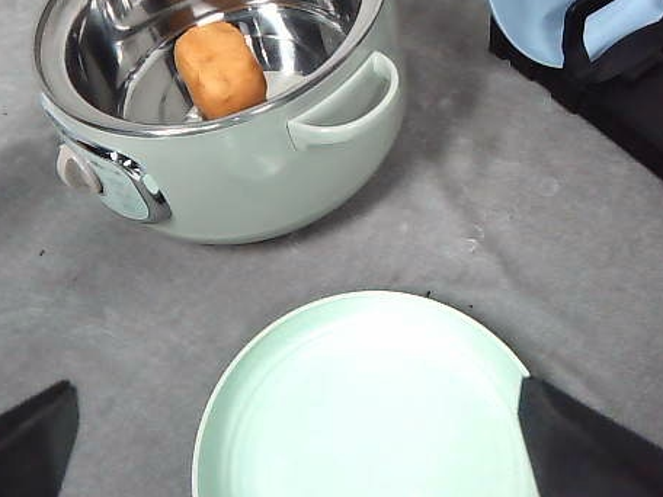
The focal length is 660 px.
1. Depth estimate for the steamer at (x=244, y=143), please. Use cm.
37.0cm
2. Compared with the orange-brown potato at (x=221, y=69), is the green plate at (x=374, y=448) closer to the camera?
yes
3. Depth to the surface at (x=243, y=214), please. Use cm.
41.7cm
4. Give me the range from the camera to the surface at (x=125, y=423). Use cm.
41.9cm
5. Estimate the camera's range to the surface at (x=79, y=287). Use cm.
48.1cm
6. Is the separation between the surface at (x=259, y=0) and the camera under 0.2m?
no
